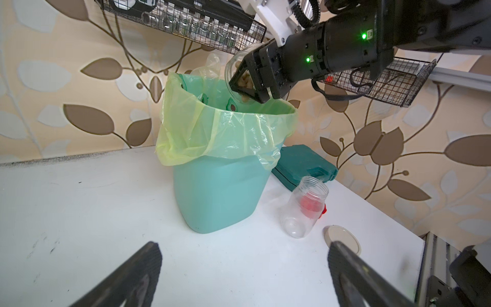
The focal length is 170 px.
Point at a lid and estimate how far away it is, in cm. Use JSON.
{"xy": [335, 232], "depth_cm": 43.2}
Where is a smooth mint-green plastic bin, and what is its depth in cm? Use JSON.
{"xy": [219, 186], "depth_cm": 29.2}
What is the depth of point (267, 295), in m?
0.297
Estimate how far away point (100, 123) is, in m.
0.490
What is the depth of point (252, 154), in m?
0.249
